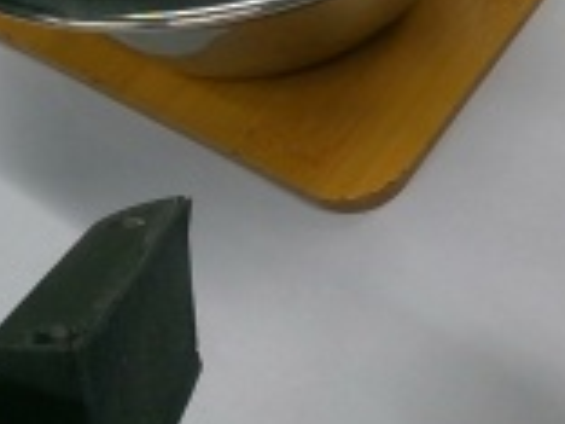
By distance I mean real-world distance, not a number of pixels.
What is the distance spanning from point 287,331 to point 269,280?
1.2 cm

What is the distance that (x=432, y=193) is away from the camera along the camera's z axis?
0.16m

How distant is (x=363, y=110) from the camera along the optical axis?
6.74 inches

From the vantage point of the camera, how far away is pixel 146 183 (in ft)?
0.58

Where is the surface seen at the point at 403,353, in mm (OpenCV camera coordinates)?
(23, 26, 144)

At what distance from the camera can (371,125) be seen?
16.8 centimetres

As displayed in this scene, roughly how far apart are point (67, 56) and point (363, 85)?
2.96 inches

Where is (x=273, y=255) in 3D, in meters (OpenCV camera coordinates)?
(-0.001, 0.009, 0.160)

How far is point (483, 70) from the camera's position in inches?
6.74

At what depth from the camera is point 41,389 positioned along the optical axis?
0.07 m

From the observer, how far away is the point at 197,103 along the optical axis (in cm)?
18.2

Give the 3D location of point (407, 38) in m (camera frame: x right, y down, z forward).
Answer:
(0.029, -0.040, 0.180)

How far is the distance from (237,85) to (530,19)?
0.231 ft

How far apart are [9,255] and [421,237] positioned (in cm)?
8.8

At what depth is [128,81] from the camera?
0.19m

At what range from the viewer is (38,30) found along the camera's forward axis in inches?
8.10

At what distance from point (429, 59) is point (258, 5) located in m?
0.06

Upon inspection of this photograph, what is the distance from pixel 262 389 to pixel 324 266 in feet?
0.09
